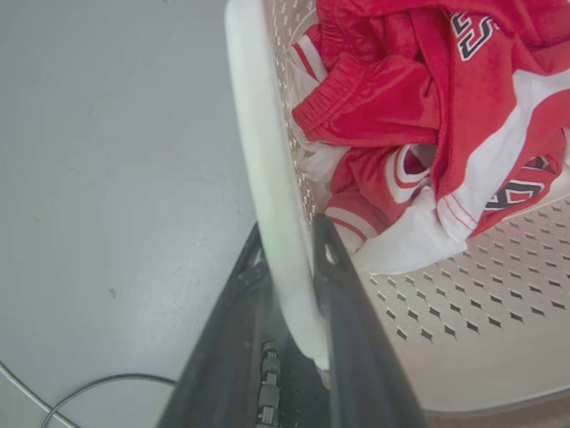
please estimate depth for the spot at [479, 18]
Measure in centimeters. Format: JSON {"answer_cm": 15.3}
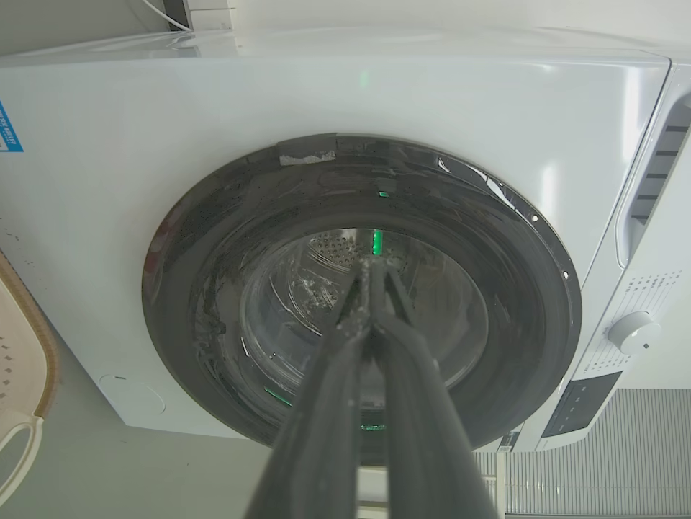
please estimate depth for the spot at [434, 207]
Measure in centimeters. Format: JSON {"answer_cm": 30.7}
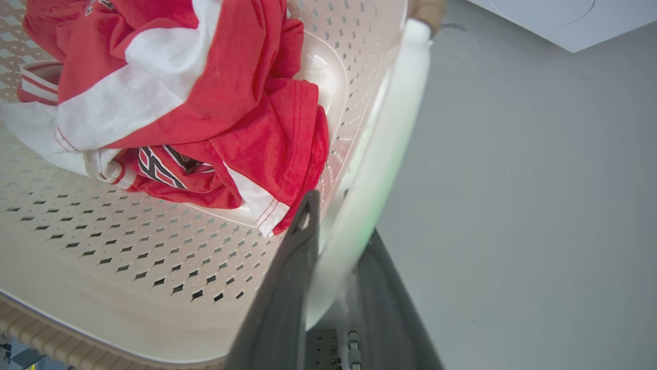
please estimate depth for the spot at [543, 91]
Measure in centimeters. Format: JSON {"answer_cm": 39.1}
